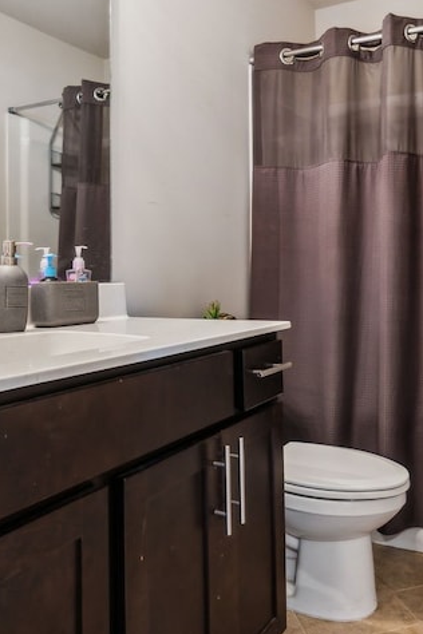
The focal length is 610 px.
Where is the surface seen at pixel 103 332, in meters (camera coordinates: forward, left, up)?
(1.33, 0.22, -0.03)

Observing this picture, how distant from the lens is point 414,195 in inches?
78.8

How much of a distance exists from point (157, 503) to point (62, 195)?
33.3 inches

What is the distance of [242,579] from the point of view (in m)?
1.30

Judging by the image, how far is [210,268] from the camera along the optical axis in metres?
2.14

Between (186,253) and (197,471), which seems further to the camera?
(186,253)

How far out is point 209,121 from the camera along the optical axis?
210 cm

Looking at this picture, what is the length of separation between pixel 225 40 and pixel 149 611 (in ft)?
6.14

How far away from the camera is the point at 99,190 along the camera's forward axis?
1.66 metres

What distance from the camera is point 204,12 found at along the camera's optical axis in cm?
203

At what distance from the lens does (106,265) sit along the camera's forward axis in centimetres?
170

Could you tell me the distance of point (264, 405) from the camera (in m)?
1.39

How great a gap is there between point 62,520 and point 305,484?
925 millimetres

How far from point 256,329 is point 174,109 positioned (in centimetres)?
96

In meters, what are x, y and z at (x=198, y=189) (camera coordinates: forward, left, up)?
(2.07, 0.04, 0.44)

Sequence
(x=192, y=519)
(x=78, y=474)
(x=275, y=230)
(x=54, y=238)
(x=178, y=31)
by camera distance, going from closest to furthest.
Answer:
(x=78, y=474)
(x=192, y=519)
(x=54, y=238)
(x=178, y=31)
(x=275, y=230)

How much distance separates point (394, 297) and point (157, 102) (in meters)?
0.99

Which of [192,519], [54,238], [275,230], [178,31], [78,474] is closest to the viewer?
[78,474]

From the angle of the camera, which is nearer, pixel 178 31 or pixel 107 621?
pixel 107 621

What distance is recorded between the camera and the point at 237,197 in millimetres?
2284

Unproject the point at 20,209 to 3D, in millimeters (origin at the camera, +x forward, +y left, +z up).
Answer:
(1448, 436, 256)

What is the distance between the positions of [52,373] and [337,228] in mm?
1499

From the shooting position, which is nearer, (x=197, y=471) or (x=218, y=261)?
(x=197, y=471)
